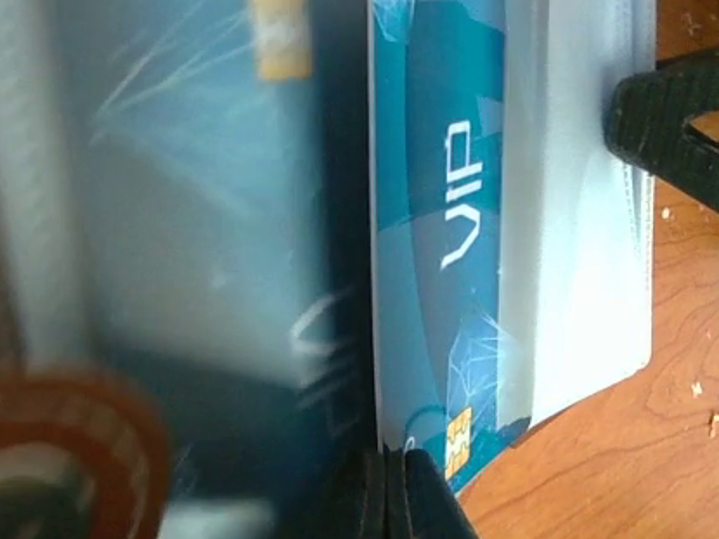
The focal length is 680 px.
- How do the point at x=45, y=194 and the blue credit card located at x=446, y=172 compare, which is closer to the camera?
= point at x=45, y=194
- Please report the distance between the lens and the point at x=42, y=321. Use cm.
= 7.1
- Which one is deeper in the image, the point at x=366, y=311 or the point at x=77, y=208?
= point at x=366, y=311
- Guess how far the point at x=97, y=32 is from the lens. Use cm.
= 7.1
